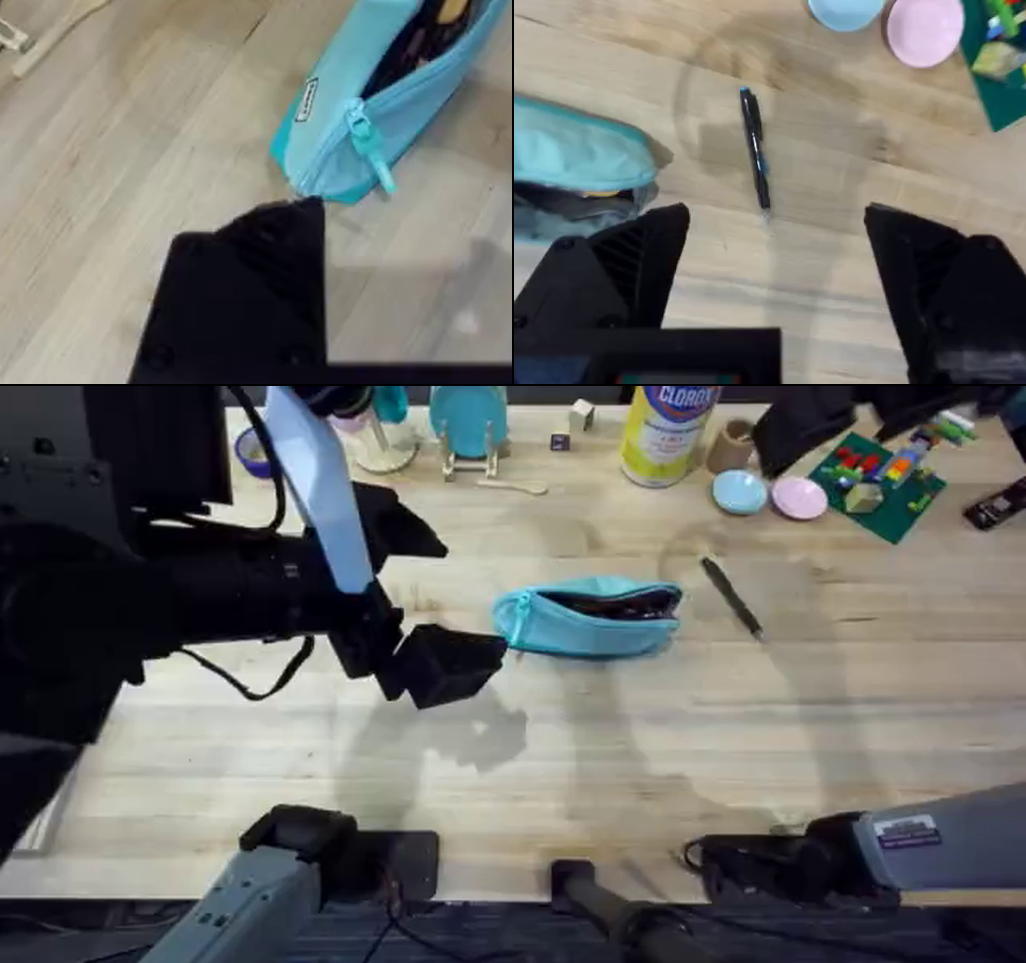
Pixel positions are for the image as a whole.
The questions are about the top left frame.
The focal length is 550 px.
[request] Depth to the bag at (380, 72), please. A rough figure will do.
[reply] 14 in
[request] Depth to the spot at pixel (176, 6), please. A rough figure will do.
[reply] 18 in
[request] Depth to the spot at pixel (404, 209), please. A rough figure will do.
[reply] 16 in
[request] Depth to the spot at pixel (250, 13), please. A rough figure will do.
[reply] 18 in
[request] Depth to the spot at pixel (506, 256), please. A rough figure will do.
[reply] 15 in
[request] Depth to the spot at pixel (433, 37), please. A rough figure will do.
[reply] 15 in
